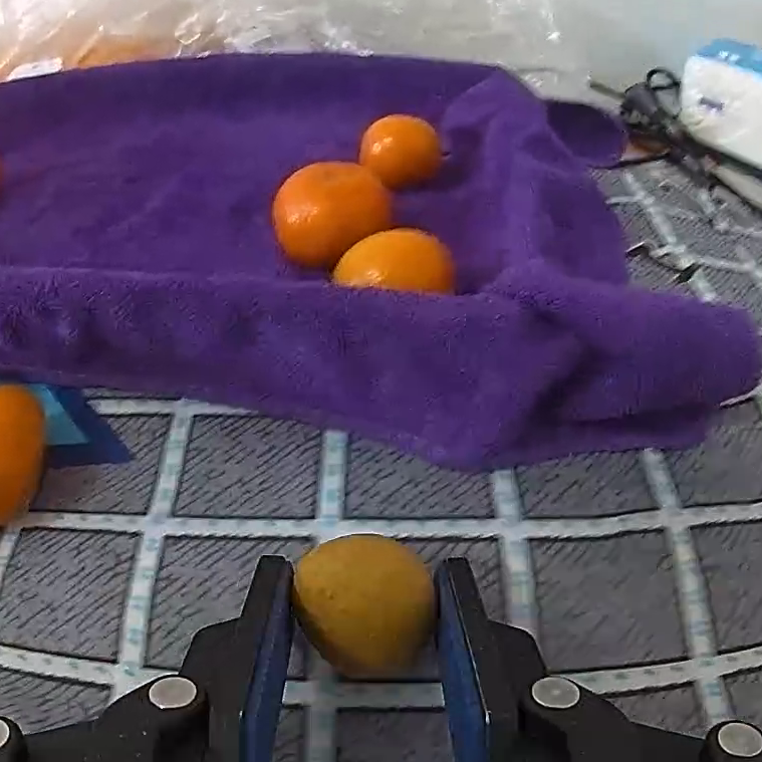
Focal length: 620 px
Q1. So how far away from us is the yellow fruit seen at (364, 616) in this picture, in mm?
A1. 103 millimeters.

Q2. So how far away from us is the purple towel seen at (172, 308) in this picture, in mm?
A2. 151 millimeters.

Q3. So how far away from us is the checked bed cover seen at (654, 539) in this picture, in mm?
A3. 136 millimeters.

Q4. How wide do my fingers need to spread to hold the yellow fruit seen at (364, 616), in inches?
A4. 1.0 inches.

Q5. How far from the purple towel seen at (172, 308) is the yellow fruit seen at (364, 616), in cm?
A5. 9.3 centimeters.

